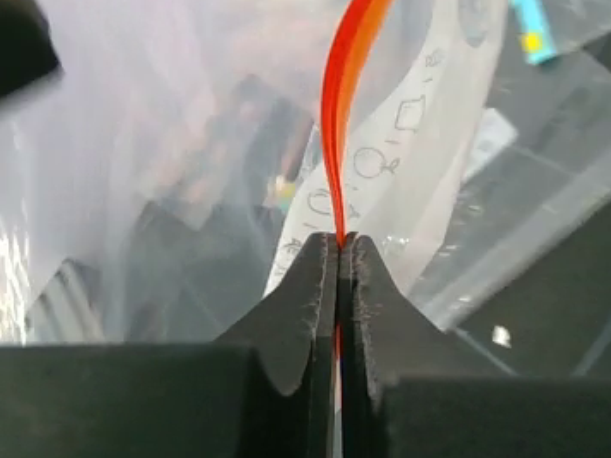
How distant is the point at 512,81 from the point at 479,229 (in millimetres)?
101

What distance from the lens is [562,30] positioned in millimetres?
400

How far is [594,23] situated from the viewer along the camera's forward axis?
388 millimetres

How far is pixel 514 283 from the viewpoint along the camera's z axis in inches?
14.21

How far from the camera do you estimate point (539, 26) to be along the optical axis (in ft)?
1.34

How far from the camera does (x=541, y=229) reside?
36.2 centimetres

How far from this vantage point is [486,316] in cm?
36.5

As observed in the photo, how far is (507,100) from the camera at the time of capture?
0.41 metres

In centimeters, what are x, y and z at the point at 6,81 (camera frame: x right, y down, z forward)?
(-4.1, -2.1, 9.4)

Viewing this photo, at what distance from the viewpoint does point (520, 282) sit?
0.36m

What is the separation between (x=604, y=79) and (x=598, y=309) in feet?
0.44

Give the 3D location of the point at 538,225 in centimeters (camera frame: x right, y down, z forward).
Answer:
(12.8, -0.2, 36.3)

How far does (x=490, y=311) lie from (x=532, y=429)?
0.34m

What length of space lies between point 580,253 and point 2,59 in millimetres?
313

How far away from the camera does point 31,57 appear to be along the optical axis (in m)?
0.10

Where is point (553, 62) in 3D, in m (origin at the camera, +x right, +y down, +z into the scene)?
(0.153, -0.102, 0.397)
